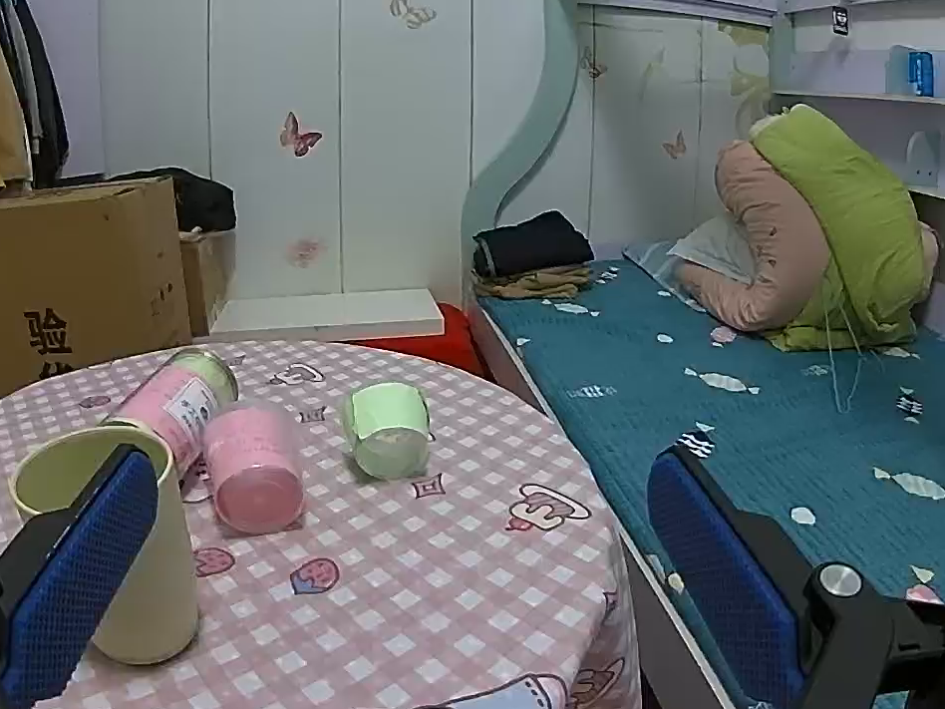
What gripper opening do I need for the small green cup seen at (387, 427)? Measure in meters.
0.053 meters.
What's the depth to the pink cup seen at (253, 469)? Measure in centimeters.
34.2 centimeters.
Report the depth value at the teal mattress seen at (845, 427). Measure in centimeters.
87.8 centimeters.
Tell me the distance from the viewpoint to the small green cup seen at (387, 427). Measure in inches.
15.6 inches.
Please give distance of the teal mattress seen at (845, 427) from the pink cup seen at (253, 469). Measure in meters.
1.055 meters.
